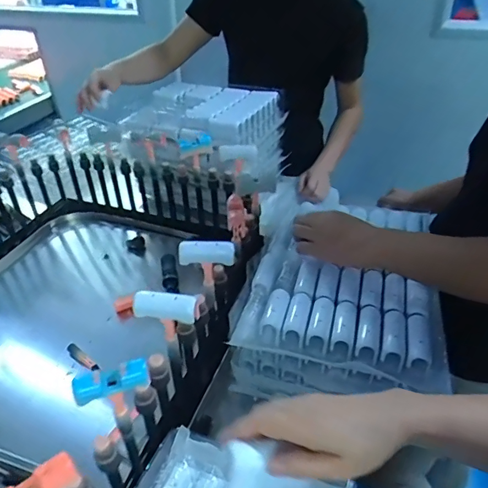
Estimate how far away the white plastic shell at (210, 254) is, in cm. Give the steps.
Endpoints: (178, 252), (235, 253)
Actual span ≈ 7.8 cm
Span in the image = sqrt((235 - 178)^2 + (253 - 252)^2) = 57 px
Focal length ≈ 440 px
Depth = focal length * actual span / span in the image = 440 * 7.8 / 57 = 60.2 cm
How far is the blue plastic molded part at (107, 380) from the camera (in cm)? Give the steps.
Endpoints: (72, 393), (148, 370)
Actual span ≈ 7.9 cm
Span in the image = sqrt((148 - 72)^2 + (393 - 370)^2) = 79 px
Depth = focal length * actual span / span in the image = 440 * 7.9 / 79 = 44.0 cm
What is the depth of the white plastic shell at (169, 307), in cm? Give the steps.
Endpoints: (132, 302), (197, 310)
Actual span ≈ 7.7 cm
Span in the image = sqrt((197 - 132)^2 + (310 - 302)^2) = 65 px
Depth = focal length * actual span / span in the image = 440 * 7.7 / 65 = 52.1 cm
